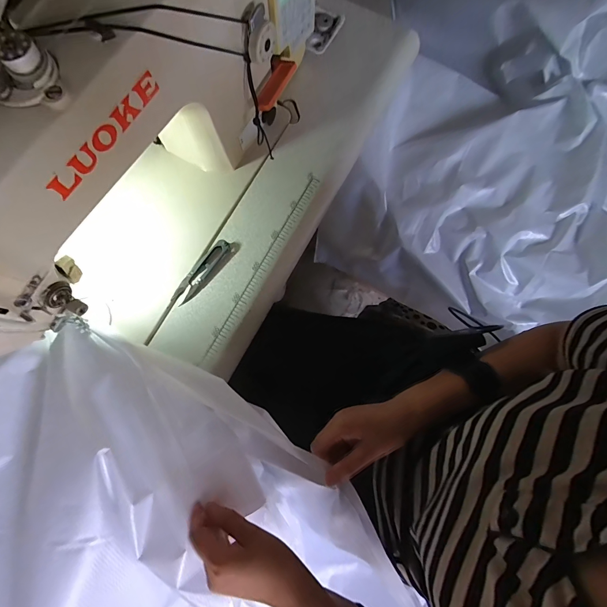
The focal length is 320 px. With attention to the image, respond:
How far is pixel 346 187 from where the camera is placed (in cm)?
69.7

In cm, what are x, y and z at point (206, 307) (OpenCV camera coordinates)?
(-12.7, 0.6, 42.2)

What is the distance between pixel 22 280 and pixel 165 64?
21.8cm

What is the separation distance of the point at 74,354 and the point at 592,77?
1093 mm

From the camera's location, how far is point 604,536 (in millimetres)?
184

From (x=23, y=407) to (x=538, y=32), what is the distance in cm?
105.2

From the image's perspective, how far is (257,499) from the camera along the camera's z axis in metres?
0.373

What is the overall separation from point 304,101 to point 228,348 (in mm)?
382

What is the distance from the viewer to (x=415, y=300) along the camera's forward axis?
32.51 inches

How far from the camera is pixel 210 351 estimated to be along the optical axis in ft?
1.342

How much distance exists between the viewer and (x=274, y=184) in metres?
0.459

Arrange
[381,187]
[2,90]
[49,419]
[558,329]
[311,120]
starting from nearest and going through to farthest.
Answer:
1. [2,90]
2. [49,419]
3. [558,329]
4. [311,120]
5. [381,187]

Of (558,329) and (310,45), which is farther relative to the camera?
(310,45)

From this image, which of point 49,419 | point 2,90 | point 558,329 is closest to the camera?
point 2,90

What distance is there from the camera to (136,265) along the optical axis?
0.466m

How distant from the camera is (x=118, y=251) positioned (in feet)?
1.528

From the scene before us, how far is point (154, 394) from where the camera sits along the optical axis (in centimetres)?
36.3

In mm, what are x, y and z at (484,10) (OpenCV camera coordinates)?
(371, -599, 658)

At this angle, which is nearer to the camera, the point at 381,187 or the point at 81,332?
the point at 81,332

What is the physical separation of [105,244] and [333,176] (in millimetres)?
344

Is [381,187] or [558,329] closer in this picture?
[558,329]

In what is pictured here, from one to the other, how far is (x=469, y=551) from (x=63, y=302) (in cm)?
40.7

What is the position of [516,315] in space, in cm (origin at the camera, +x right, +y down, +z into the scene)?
(45.7, 2.5, 69.2)
